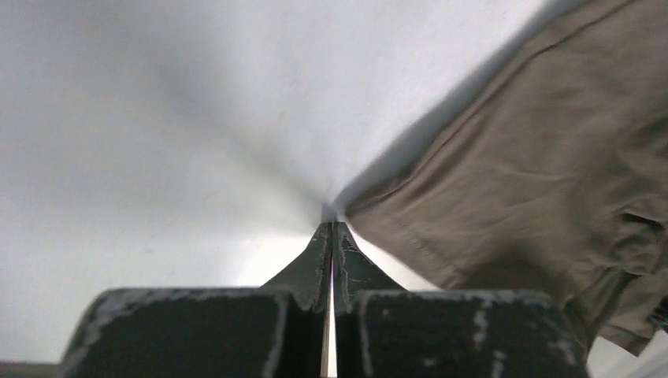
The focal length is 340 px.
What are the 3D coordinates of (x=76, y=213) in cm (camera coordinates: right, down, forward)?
(-9.3, 0.8, 11.9)

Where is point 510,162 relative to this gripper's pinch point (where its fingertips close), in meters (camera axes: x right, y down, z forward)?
(0.079, -0.031, 0.001)

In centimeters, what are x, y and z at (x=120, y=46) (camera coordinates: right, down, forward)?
(-6.1, -4.0, 9.4)

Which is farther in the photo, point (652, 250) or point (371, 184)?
point (652, 250)

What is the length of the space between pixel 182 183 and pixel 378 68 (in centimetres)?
8.0

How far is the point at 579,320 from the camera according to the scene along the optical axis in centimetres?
24.0

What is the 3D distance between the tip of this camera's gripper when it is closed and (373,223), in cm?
2.0

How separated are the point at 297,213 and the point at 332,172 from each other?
2.4 cm

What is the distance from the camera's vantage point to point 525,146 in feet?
0.483

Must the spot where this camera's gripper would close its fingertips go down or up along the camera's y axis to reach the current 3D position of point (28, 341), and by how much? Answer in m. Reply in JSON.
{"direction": "down", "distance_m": 0.048}

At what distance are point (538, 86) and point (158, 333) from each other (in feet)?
0.491

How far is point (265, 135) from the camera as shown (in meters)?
0.119

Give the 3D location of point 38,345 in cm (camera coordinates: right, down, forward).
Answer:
(-13.4, 7.0, 15.1)

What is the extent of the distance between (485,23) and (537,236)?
0.122m

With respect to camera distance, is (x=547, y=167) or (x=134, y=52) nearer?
(x=134, y=52)

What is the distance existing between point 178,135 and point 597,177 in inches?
7.54

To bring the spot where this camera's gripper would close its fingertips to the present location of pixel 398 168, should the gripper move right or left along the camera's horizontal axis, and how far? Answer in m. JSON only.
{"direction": "right", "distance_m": 0.028}

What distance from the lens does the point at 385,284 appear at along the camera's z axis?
82mm

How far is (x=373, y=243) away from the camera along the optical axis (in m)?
0.163

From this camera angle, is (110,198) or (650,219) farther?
(650,219)

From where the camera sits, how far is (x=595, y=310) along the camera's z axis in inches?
9.37

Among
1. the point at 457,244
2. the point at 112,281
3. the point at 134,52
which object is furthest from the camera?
the point at 457,244

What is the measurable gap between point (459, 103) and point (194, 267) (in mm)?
129

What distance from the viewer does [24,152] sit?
0.341ft

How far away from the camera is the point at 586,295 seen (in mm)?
229

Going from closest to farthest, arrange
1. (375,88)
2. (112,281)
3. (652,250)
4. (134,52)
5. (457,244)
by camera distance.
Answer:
1. (134,52)
2. (375,88)
3. (112,281)
4. (457,244)
5. (652,250)

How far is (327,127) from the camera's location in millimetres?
123
